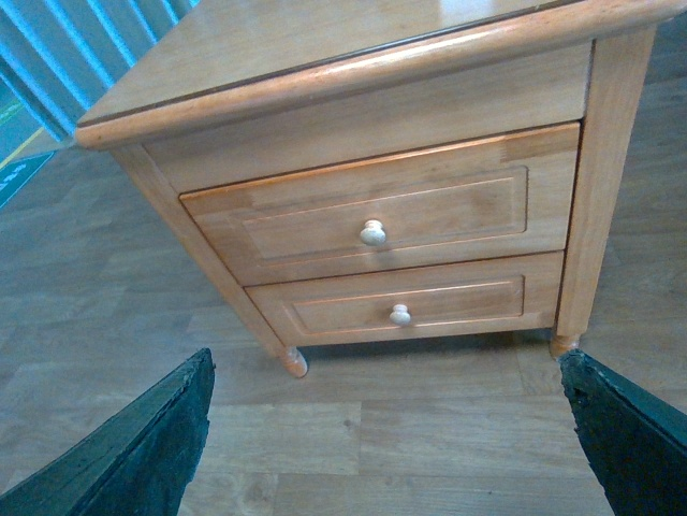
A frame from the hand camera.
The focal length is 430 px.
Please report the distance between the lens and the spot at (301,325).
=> 596 millimeters
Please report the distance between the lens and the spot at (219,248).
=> 486 millimeters
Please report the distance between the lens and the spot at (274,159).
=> 390 millimeters
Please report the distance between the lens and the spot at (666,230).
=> 725 millimeters
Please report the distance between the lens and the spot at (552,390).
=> 601 millimeters
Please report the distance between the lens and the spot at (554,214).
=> 402 millimeters
